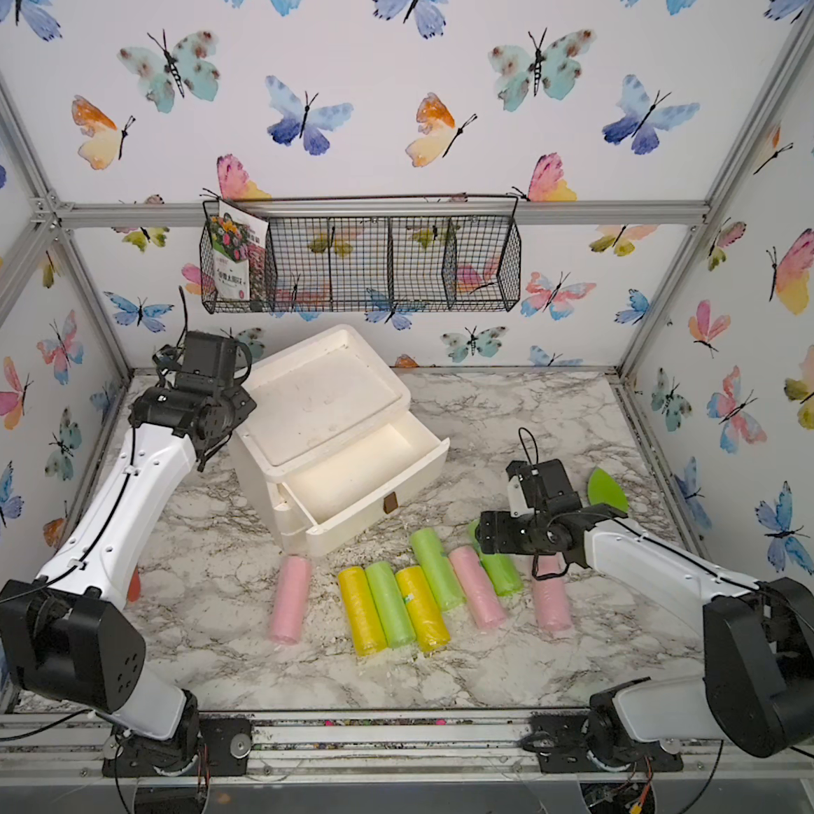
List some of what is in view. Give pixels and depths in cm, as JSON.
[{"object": "white drawer cabinet", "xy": [331, 432], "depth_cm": 81.2}]
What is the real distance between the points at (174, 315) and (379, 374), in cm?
53.0
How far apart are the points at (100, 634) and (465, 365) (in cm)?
103.3
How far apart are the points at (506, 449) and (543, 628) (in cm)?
36.7
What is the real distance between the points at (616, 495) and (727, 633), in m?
0.617
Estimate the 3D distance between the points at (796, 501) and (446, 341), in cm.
68.7
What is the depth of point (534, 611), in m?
0.879
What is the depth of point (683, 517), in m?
1.040
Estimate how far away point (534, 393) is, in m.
1.191
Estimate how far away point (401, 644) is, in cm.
82.5
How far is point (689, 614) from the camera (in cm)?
50.0
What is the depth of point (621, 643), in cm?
84.8
